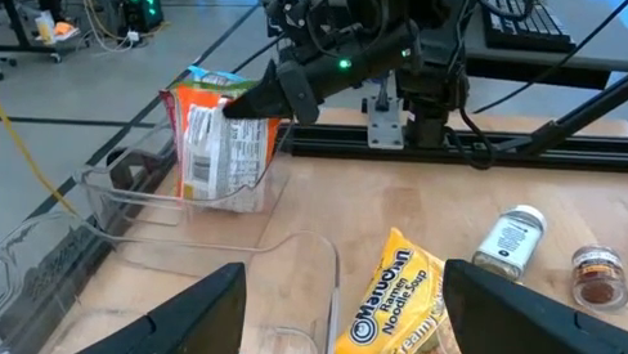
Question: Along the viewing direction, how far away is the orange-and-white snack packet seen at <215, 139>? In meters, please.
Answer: 0.449 m

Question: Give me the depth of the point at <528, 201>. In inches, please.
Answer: 20.6 in

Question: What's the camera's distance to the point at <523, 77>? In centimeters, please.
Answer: 82.2 cm

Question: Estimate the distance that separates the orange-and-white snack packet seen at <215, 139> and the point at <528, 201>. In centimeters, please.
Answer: 38.7 cm

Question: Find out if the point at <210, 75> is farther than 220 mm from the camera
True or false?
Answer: true

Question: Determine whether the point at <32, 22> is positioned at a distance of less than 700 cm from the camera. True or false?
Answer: true

